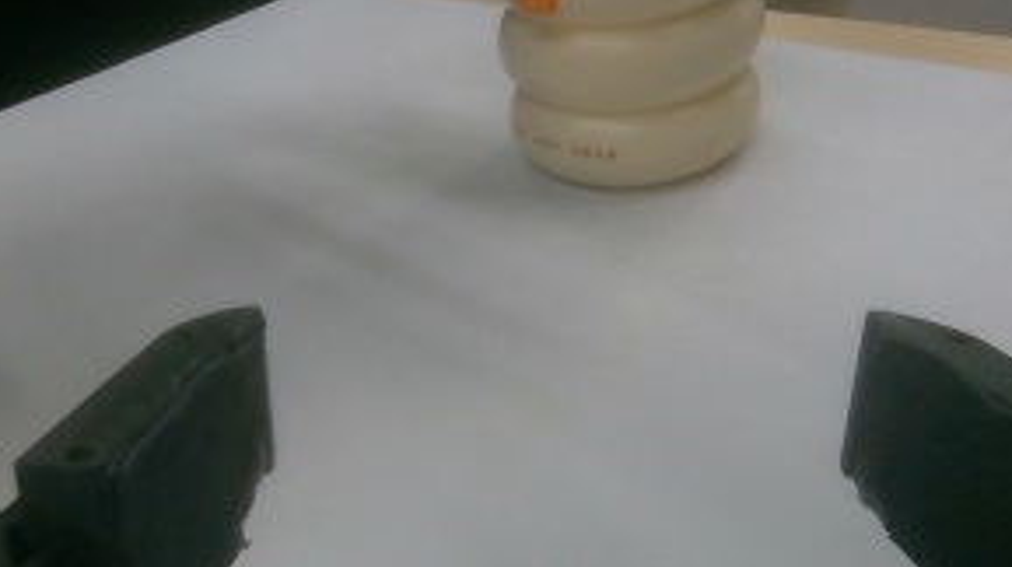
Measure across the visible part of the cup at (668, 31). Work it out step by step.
Actual size ≈ 9.6 cm
Opposite edges: (502, 31), (761, 31)
Size in the image = 761 − 502 = 259 px
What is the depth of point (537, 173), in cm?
32.5
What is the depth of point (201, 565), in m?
0.076
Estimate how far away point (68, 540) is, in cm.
6.3
